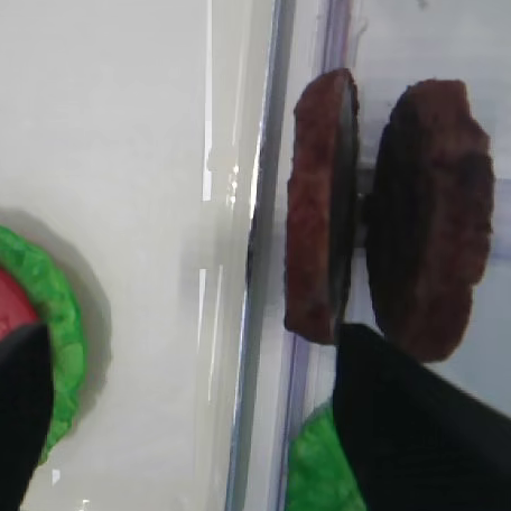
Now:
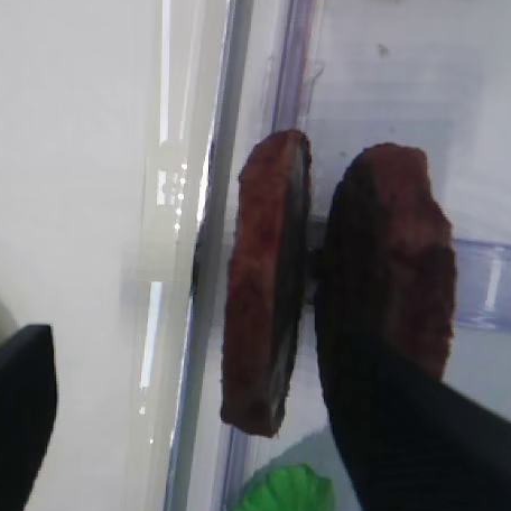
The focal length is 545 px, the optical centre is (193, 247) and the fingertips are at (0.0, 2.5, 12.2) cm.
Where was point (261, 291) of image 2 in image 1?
[318, 202]
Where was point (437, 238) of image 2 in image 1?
[476, 146]
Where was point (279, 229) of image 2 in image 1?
[332, 147]
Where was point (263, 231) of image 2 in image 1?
[318, 149]
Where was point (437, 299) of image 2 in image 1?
[476, 199]
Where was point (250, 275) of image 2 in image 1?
[307, 190]
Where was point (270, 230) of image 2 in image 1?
[324, 148]
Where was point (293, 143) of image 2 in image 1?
[342, 77]
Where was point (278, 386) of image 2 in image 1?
[336, 301]
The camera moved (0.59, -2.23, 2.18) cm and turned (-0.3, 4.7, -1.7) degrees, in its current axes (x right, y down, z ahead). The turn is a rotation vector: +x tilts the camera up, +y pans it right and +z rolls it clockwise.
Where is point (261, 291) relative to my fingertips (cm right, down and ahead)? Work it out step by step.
Same point in image 1: (318, 202)
Lens distortion: small
With the camera's turn undone = (318, 202) rotated by (0.3, -4.7, 1.7) degrees = (273, 203)
Shift in y = 203 - 291 = -88 px
Pixels from centre = 203 - 247 = -44 px
Depth = (focal length * move down - pixels from centre * move ahead) / shift = (545 * (-2.23) - (-44) * 2.18) / (-88) = (-1215.35 - (-95.92)) / (-88) = -1119.43 / (-88) = 12.7 cm
Right of the camera = (x - centre x) * depth / focal length = (261 - 193) * 12.7 / 545 = 1.6 cm
Down from the camera = (y - centre y) * depth / focal length = (291 - 247) * 12.7 / 545 = 1.0 cm
From the fingertips = (right, down, depth) - fingertips = (1.6, 1.0, 12.7) - (0.0, 2.5, 12.2) = (1.6, -1.5, 0.5) cm
Would the fingertips close on that exact spot? maybe
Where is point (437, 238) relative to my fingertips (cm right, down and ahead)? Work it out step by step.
Same point in image 1: (476, 146)
Lens distortion: small
With the camera's turn undone = (476, 146) rotated by (0.3, -4.7, 1.7) degrees = (424, 154)
Shift in y = 154 - 238 = -84 px
Pixels from centre = 154 - 247 = -93 px
Depth = (focal length * move down - pixels from centre * move ahead) / shift = (545 * (-2.23) - (-93) * 2.18) / (-84) = (-1215.35 - (-202.74)) / (-84) = -1012.61 / (-84) = 12.1 cm
Right of the camera = (x - centre x) * depth / focal length = (437 - 193) * 12.1 / 545 = 5.4 cm
Down from the camera = (y - centre y) * depth / focal length = (238 - 247) * 12.1 / 545 = -0.2 cm
From the fingertips = (right, down, depth) - fingertips = (5.4, -0.2, 12.1) - (0.0, 2.5, 12.2) = (5.4, -2.7, -0.1) cm
Would the fingertips close on that exact spot? no
